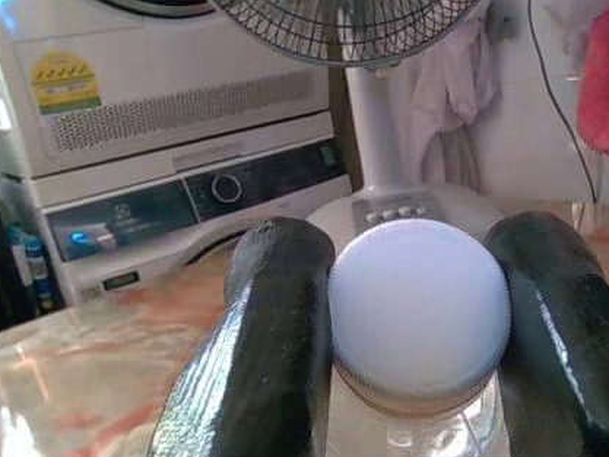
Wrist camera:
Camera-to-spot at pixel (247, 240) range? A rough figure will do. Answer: 10 cm
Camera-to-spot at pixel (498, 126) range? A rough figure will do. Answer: 96 cm
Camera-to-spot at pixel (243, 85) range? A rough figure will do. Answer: 98 cm
